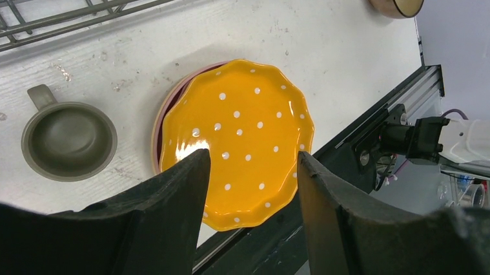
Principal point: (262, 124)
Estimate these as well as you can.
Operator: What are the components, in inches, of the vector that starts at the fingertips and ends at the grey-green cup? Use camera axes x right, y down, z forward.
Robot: [-7.1, -0.1, 4.5]
